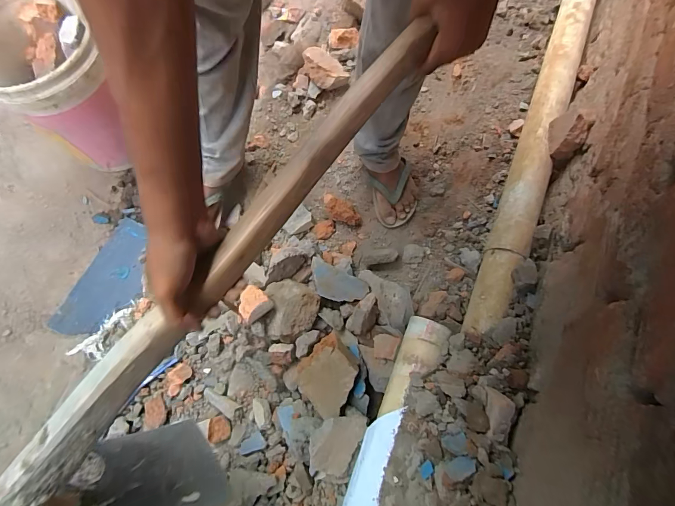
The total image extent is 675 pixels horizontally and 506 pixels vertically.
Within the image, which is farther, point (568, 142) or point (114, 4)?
point (568, 142)

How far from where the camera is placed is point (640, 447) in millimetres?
303

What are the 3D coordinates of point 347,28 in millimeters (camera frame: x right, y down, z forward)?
(30, -637, 1034)

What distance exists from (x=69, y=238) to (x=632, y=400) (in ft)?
4.119

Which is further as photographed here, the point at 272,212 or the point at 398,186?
the point at 398,186

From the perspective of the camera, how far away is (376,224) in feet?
2.959

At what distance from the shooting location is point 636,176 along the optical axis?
1.547 feet

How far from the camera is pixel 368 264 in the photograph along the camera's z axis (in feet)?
2.802

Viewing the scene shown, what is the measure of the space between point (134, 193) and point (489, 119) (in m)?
1.025

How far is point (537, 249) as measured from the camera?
26.29 inches

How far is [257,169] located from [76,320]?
58.9cm

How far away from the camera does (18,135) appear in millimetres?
1162

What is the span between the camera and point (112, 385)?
36.2 cm

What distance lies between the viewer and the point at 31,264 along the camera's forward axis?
999 mm

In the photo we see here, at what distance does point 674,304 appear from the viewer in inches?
13.13

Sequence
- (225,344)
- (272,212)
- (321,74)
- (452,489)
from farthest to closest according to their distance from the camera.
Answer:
(321,74)
(225,344)
(452,489)
(272,212)

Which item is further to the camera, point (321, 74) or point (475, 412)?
point (321, 74)

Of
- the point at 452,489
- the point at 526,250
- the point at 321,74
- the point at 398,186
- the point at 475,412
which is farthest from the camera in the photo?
the point at 321,74

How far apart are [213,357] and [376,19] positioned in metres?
0.681

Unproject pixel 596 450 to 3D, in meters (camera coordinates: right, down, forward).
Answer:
(0.254, 0.193, 0.356)

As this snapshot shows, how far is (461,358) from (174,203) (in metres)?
0.466

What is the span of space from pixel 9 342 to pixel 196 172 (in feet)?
3.184

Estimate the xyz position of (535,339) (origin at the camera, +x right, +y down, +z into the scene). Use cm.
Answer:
(30.7, 13.4, 56.2)
